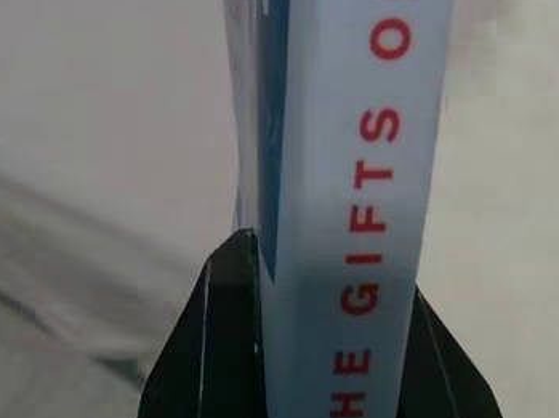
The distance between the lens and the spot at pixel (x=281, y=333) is 6.2 cm.
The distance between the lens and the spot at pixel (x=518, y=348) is 29.4 cm.
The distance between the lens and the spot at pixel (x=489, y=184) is 32.7 cm.
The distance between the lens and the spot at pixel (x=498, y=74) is 35.9 cm.
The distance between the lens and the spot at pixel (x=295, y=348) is 6.1 cm.
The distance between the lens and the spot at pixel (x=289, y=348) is 6.1 cm.
